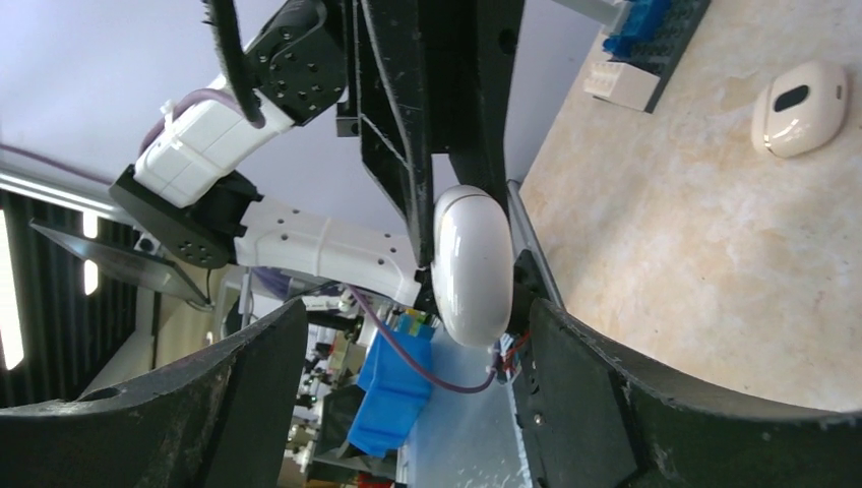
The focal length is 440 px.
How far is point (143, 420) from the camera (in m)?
0.060
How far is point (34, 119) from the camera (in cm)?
72.1
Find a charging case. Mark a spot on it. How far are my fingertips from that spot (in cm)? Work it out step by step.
Where the fingertips would meet: at (419, 307), depth: about 14.9 cm
Charging case: at (474, 261), depth: about 13.2 cm
Ahead = object depth - fingertip depth = 13.2 - 14.9 = -1.7 cm
Right of the fingertips: about 1.7 cm
Down from the fingertips: about -1.6 cm
Distance = sqrt(ahead^2 + right^2 + down^2) = sqrt((-1.7)^2 + 1.7^2 + (-1.6)^2) = 2.9 cm
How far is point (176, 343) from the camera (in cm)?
425.8
